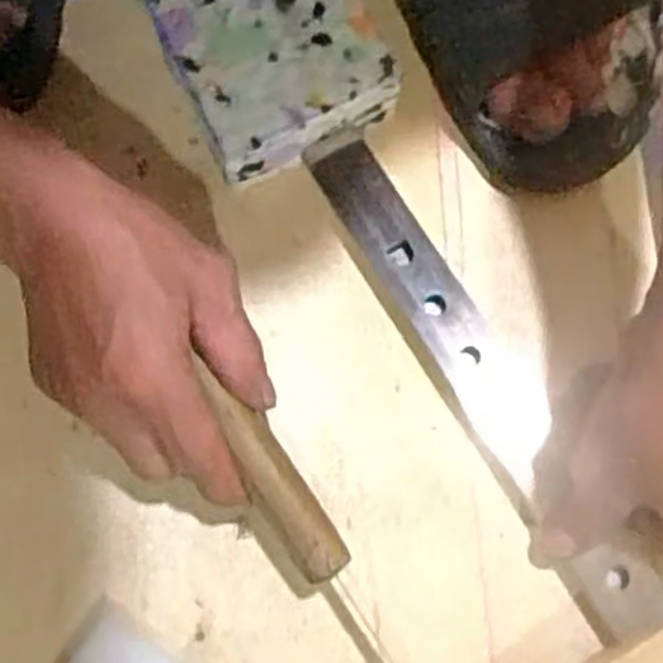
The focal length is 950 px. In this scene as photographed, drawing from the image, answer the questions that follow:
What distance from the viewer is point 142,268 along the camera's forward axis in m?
0.356

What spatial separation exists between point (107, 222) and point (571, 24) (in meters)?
0.237

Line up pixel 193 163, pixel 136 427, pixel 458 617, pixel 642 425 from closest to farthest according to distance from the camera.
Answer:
pixel 642 425, pixel 136 427, pixel 458 617, pixel 193 163

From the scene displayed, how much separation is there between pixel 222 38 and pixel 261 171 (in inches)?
2.53

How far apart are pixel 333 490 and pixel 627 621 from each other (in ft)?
0.450

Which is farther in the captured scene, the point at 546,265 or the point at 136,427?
the point at 546,265

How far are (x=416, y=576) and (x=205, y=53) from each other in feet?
0.847

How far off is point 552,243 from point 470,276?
0.043 meters

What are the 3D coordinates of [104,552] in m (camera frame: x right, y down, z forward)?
(-0.102, 0.099, 0.429)

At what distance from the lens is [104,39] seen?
1.600 feet

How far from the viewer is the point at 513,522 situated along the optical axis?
1.414 feet

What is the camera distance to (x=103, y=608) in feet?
1.385

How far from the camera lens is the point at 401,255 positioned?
45.1 centimetres

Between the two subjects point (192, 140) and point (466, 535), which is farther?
point (192, 140)

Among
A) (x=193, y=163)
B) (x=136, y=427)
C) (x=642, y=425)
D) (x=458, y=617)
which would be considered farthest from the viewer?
(x=193, y=163)

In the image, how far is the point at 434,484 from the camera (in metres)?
0.436

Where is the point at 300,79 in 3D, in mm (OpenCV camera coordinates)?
(-14, -116, 436)

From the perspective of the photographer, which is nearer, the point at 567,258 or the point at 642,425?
the point at 642,425

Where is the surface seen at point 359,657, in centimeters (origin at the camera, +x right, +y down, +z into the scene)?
(1.2, 14.1, 41.7)

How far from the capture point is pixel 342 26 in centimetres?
44.2

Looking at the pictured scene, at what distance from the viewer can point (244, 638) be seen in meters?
0.418

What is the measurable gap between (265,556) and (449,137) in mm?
220

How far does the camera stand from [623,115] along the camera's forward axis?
0.463m
